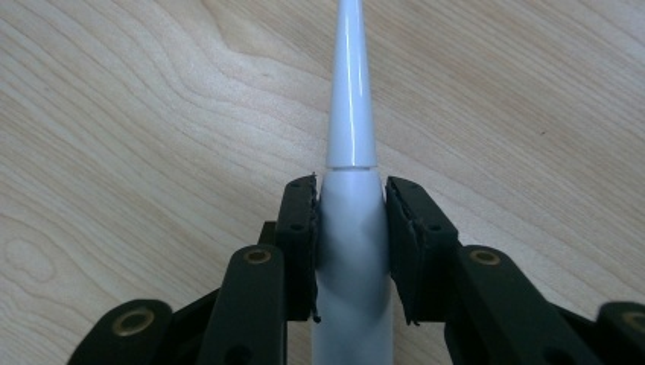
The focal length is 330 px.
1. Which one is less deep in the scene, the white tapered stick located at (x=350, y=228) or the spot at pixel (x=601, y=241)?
The white tapered stick located at (x=350, y=228).
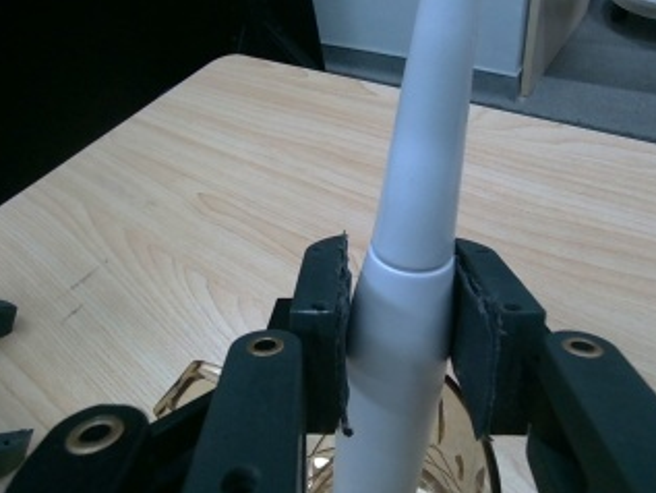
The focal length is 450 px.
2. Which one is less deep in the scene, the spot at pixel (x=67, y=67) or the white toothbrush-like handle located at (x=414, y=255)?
The white toothbrush-like handle located at (x=414, y=255).
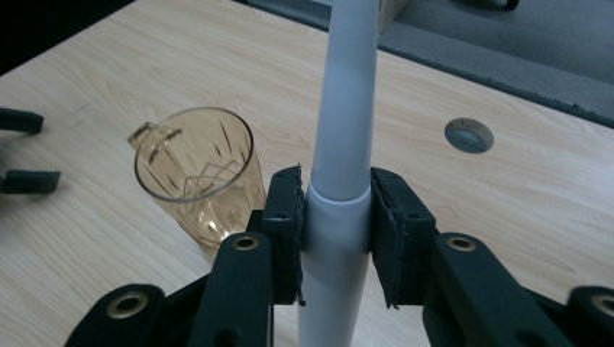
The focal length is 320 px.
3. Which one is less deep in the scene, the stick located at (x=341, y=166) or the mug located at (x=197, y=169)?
The stick.
